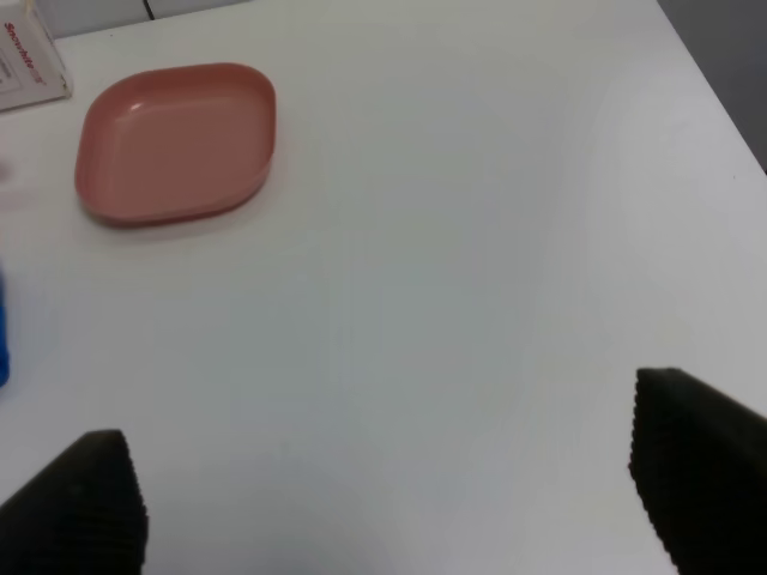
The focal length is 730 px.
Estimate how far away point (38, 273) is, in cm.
45.0
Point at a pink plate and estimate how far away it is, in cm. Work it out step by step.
Location: (177, 143)
Endpoints: (76, 154), (276, 136)
Span in the image = √((276 - 76)² + (154 - 136)²) = 201 px
Physical span ≈ 13.5 cm
Distance = focal length × physical span / span in the image = 730 × 13.5 / 201 = 49.0 cm
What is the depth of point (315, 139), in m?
0.52
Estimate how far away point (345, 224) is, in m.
0.47
